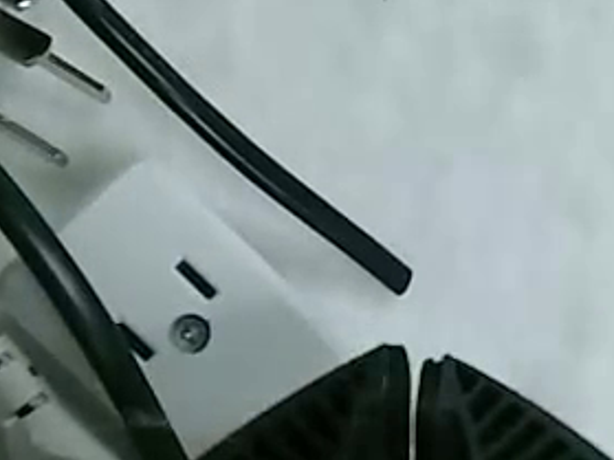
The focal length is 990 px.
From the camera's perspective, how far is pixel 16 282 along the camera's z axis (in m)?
0.144

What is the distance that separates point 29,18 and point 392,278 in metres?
0.073

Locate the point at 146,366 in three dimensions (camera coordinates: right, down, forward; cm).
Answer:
(-2.2, 1.9, 14.2)

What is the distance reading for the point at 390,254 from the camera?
0.528 ft

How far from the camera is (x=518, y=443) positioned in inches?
4.22

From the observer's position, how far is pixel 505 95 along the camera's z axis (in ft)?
0.556

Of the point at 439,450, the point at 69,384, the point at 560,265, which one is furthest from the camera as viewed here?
the point at 560,265

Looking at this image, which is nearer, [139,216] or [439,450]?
[439,450]

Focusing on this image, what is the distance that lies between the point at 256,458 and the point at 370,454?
0.047 feet

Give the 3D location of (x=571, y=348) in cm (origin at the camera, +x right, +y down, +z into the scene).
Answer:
(4.4, 2.0, 16.0)

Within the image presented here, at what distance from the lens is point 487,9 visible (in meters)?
0.173

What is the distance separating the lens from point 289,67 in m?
0.171

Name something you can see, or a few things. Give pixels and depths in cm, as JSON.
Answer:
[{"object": "outlet socket", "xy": [170, 289], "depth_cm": 14.4}]

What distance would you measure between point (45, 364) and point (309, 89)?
61 millimetres

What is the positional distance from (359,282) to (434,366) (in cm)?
3.9

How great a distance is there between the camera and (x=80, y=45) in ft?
0.568

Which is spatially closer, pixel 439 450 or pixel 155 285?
pixel 439 450

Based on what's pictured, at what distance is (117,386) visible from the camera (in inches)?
5.38
